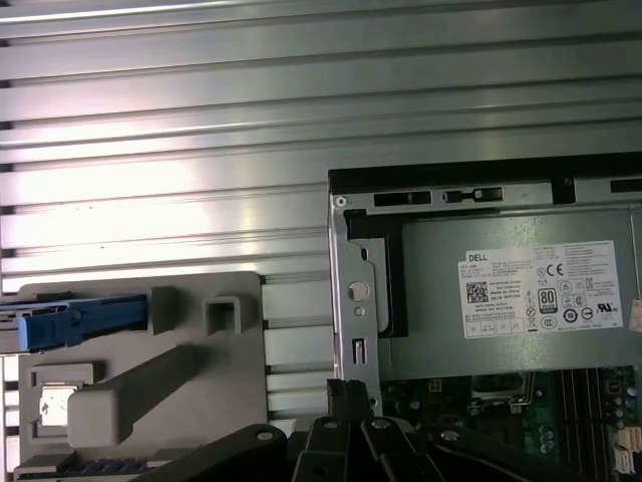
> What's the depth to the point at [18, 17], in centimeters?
37.1 cm
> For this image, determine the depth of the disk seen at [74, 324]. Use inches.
8.8 in
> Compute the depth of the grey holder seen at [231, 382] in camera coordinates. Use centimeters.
34.4 cm
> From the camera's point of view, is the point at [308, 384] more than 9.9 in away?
yes
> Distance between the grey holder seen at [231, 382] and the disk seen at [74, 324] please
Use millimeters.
154 mm
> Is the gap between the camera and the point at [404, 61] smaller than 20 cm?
no
